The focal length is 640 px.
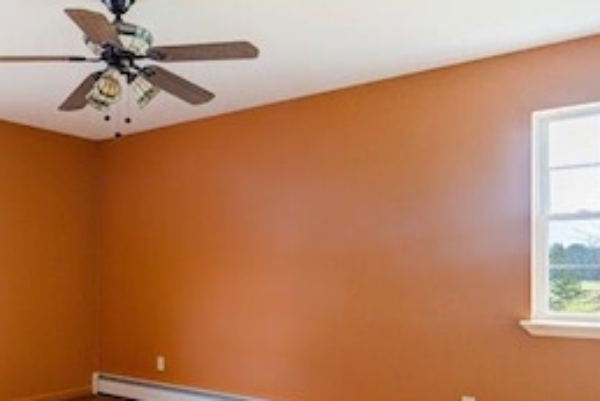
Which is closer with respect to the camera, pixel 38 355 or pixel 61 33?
pixel 61 33

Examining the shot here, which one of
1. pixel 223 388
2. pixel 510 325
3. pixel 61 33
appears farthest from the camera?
pixel 223 388

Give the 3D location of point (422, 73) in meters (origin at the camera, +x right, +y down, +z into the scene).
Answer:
(0.74, -0.81, 4.55)

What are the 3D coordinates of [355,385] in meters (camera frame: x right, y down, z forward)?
(0.35, 1.31, 4.59)

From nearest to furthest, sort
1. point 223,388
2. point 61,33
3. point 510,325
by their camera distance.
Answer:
point 61,33 < point 510,325 < point 223,388

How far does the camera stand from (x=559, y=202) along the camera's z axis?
13.7 feet

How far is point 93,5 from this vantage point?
3.07 meters

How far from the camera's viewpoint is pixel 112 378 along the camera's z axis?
5.69 meters

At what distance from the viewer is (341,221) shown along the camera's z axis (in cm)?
477

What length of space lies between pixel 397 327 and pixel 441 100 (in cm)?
151

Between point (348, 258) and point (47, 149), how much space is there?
2.84 metres

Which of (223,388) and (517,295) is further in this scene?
(223,388)

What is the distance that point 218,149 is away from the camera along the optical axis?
17.6ft

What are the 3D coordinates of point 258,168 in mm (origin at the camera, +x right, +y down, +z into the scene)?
(-370, -246, 5157)

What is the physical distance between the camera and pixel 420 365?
14.4 feet

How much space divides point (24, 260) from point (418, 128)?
3329mm

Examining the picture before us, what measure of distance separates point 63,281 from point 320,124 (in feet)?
8.92

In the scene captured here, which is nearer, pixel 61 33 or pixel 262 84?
pixel 61 33

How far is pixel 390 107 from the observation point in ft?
15.2

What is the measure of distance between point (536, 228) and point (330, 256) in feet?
4.36

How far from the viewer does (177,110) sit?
5102 millimetres

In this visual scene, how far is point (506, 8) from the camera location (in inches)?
141

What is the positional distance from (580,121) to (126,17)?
2664mm
